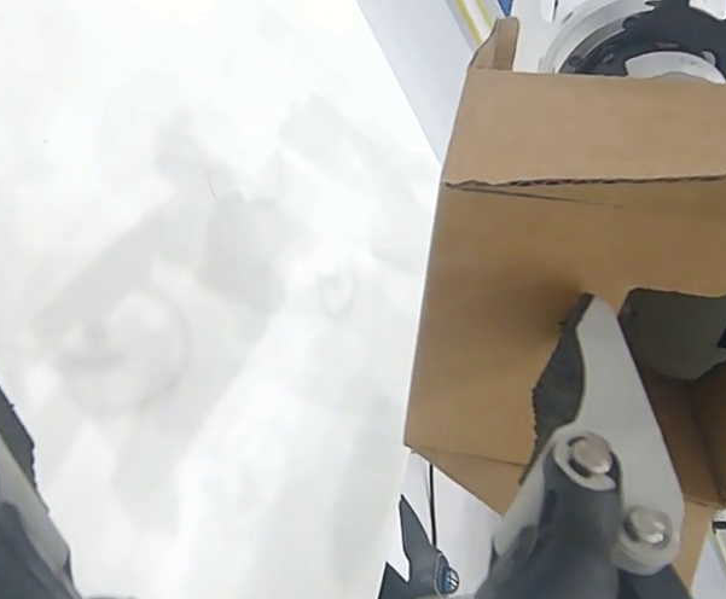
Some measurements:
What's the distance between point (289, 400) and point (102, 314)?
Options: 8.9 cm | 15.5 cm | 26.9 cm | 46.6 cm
15.5 cm
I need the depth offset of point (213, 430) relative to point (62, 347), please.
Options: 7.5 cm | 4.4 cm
7.5 cm
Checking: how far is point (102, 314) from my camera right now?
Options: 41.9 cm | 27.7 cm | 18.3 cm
27.7 cm
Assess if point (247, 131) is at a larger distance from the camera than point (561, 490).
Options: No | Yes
Yes
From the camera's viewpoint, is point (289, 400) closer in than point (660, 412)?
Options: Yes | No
No
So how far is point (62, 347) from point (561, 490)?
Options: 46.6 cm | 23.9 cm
23.9 cm
